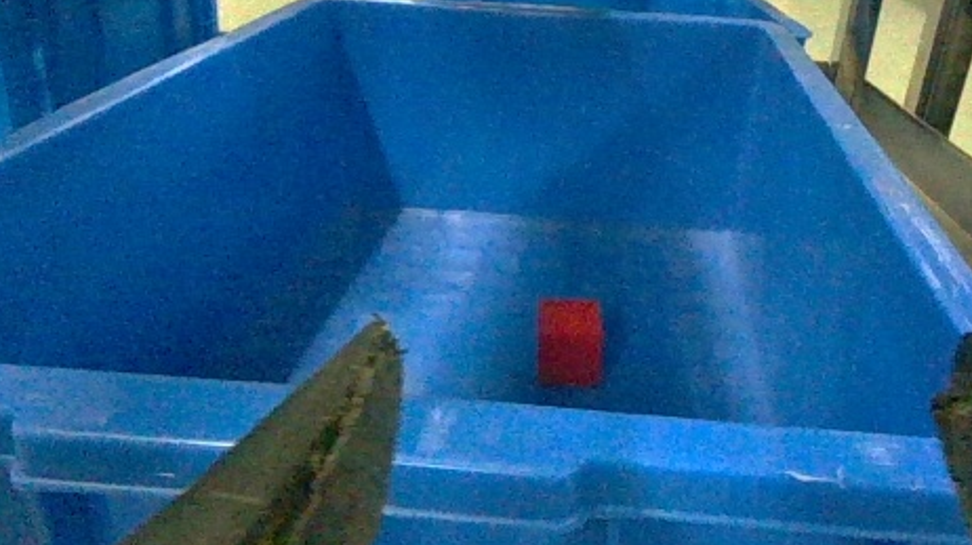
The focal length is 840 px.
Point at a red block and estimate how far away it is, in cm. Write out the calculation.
Location: (569, 323)
Opposite edges: (571, 299), (571, 386)
Size in pixels = 386 − 299 = 87 px
True size ≈ 4.8 cm
Distance = focal length × true size / size in pixels = 840 × 4.8 / 87 = 46.3 cm
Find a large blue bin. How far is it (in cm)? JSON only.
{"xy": [3, 41], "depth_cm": 67.2}
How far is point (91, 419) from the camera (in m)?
0.18
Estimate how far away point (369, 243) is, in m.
0.62
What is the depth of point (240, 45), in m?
0.49
